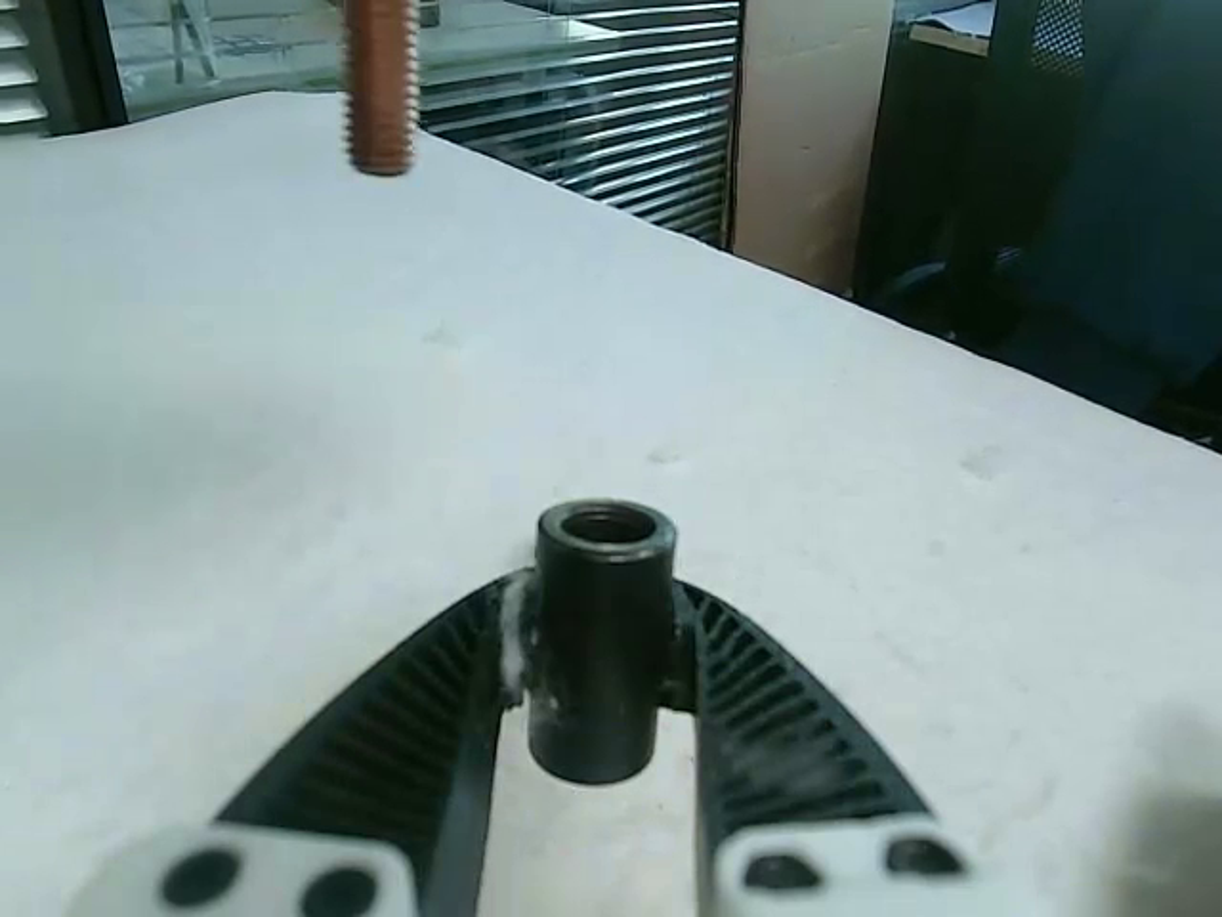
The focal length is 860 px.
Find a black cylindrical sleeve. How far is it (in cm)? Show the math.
Position in the image: (606, 637)
Edge pixels: (596, 783), (609, 500)
Span in the image = √((609 − 596)² + (783 − 500)²) = 283 px
Physical span ≈ 4.2 cm
Distance from the camera = focal length × physical span ÷ span in the image = 860 × 4.2 ÷ 283 = 12.8 cm
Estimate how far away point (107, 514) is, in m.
0.290
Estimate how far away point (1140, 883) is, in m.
0.231
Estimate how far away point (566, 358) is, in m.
0.411
